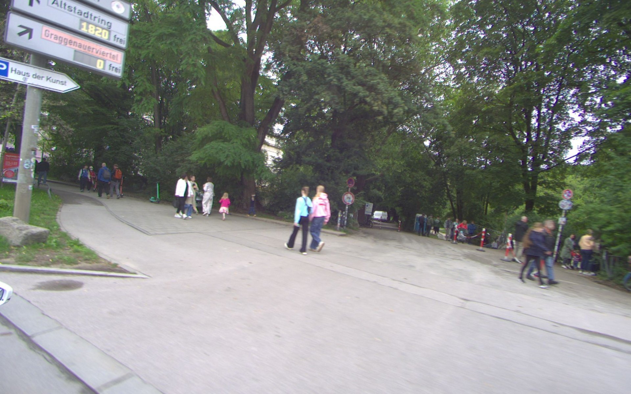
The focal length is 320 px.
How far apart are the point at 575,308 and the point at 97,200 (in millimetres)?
18706

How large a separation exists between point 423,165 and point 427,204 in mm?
6203

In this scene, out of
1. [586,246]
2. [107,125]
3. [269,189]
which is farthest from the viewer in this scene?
[107,125]

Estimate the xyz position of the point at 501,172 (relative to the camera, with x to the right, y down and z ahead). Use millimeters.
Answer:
(14373, -2493, 25308)

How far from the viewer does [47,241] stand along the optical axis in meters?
5.78

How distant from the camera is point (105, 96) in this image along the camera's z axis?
83.4ft

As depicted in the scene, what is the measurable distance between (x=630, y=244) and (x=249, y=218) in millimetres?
13914

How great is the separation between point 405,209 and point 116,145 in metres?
41.7

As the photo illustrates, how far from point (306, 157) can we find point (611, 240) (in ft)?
38.5

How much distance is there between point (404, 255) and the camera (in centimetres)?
1001

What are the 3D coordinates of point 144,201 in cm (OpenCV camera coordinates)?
(-981, -23, 1844)

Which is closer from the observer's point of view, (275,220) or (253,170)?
(275,220)

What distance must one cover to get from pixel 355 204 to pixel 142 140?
15.7m

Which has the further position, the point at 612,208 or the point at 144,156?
the point at 144,156

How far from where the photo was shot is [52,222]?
332 inches

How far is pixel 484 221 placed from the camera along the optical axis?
37.9m

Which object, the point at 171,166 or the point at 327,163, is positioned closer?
the point at 327,163

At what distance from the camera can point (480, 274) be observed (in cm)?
840

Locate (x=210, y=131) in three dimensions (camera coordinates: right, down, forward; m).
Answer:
(-4.41, -2.94, 13.37)

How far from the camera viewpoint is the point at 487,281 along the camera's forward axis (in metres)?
7.69

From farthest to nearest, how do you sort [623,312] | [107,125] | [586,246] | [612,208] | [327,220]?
[107,125] → [586,246] → [612,208] → [327,220] → [623,312]

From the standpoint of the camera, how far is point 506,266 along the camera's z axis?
10502 millimetres

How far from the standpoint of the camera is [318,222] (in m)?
8.60
